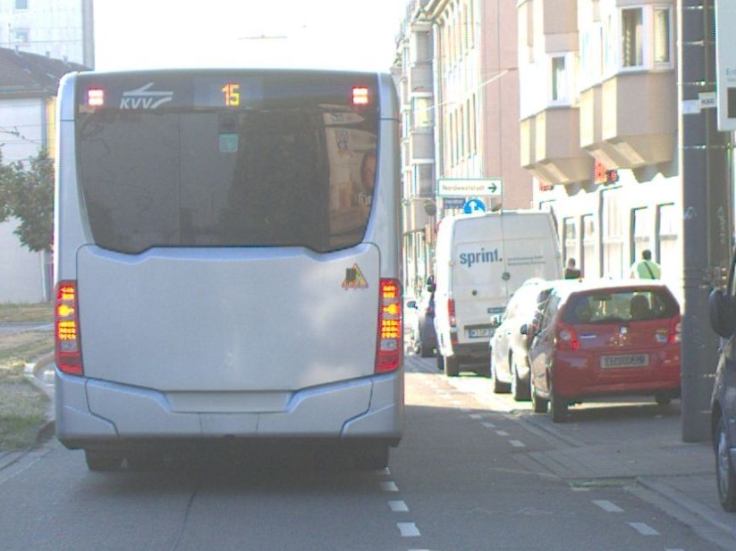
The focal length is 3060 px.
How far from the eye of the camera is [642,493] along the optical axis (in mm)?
22445

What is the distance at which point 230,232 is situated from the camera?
2158 centimetres

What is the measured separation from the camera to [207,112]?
21.6 metres

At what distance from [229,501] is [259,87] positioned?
2.92 m

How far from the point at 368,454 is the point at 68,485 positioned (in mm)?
2635

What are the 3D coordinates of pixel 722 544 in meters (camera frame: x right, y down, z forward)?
(2.10, 1.58, 18.16)

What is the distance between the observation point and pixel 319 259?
70.7 feet

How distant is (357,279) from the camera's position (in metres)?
21.6

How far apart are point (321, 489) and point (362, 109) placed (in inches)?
117

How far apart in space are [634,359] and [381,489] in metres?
9.96

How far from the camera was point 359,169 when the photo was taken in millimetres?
21583

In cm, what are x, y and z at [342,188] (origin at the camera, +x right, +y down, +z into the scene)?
(-18, -61, 2163)

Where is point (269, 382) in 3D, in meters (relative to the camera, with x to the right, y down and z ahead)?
(-0.69, 0.75, 21.56)

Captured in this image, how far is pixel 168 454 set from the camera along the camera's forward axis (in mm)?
24306

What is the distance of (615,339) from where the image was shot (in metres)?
32.4

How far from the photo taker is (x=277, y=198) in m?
21.6

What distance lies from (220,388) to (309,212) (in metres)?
1.39

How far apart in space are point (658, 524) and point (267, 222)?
3.77m
